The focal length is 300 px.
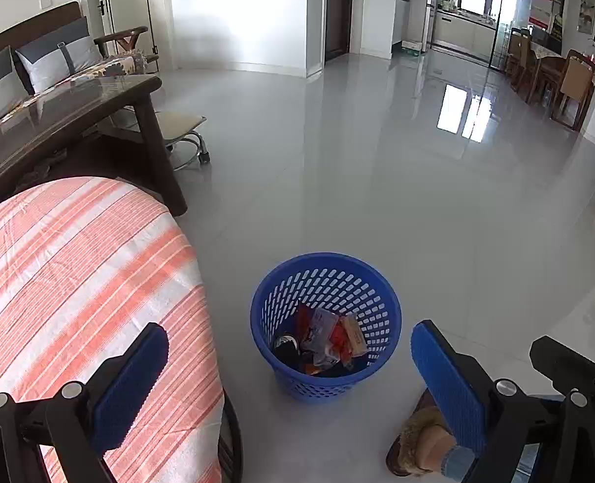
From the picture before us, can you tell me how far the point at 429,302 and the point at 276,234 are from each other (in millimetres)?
513

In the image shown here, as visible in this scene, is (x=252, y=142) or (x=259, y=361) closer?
(x=259, y=361)

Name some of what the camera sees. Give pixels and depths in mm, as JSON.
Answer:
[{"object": "orange striped cloth", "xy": [45, 309], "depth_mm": 236}, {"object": "blue perforated trash basket", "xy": [324, 309], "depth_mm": 643}, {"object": "long dark table", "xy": [60, 121], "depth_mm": 538}]

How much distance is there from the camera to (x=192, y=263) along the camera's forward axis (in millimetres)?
290

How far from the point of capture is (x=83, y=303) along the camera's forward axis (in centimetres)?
24.6

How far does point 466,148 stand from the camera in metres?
1.451

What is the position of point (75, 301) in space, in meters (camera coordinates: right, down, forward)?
(-0.229, 0.061, 0.246)

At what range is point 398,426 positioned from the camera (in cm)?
55.9

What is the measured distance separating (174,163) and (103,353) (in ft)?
3.782

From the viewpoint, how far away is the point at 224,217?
3.297ft

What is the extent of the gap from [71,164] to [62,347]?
0.890 meters

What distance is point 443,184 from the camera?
1.185 m

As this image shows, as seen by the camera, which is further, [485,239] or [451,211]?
[451,211]

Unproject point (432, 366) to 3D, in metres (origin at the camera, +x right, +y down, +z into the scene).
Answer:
(0.047, 0.043, 0.091)

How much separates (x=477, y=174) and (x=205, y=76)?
2.240m

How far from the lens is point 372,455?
1.694 ft

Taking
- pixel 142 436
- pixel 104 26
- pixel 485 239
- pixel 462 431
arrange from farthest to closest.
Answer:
1. pixel 104 26
2. pixel 485 239
3. pixel 142 436
4. pixel 462 431

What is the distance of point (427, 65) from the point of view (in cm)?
294.2
